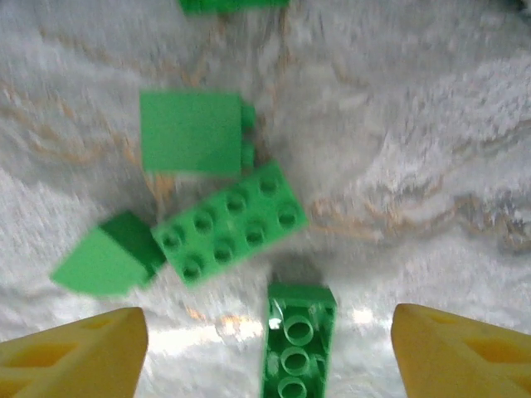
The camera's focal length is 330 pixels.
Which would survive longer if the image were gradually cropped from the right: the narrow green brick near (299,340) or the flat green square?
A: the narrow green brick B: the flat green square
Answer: B
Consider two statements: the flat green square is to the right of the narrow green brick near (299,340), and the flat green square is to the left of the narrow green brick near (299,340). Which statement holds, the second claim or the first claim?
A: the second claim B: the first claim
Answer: A
